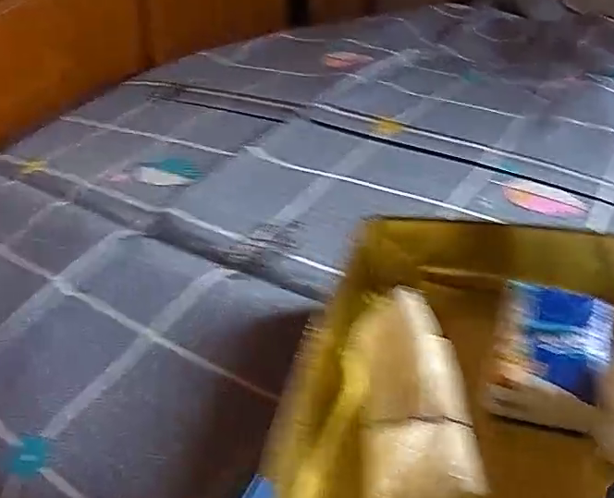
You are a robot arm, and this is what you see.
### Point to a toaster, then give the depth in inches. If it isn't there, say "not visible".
not visible

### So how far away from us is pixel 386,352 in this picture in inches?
10.3 in.

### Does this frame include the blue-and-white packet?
Yes.

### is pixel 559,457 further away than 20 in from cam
No.

